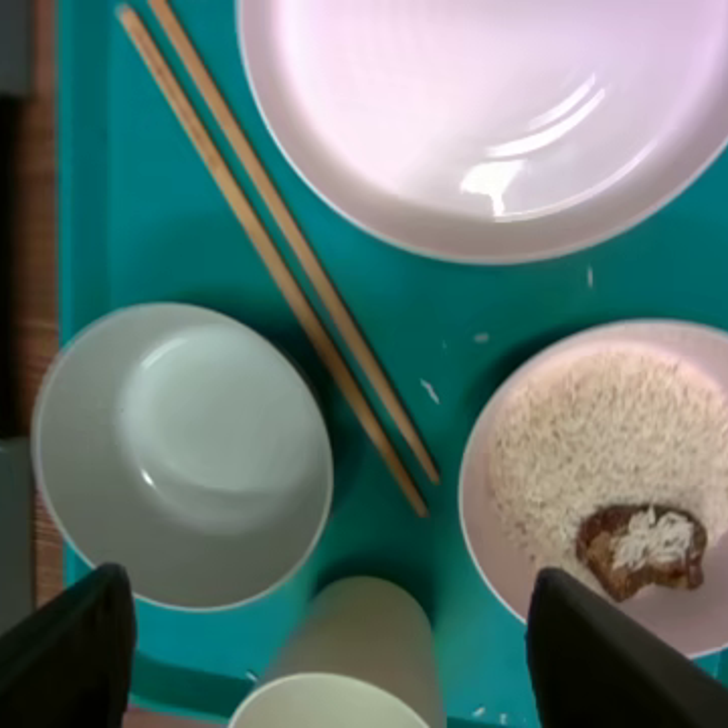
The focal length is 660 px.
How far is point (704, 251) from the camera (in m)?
0.245
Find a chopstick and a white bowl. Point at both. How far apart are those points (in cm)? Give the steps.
Chopstick: pixel (223, 183), depth ≈ 27.2 cm
White bowl: pixel (183, 462), depth ≈ 29.7 cm
Gap across the image ≈ 12.2 cm
Depth gap = 29.7 - 27.2 = 2.5 cm
Total distance = sqrt(gap across the image^2 + depth gap^2) = sqrt(12.2^2 + 2.5^2) = 12.5 cm
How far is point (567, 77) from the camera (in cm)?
24.2
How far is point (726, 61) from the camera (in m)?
0.225
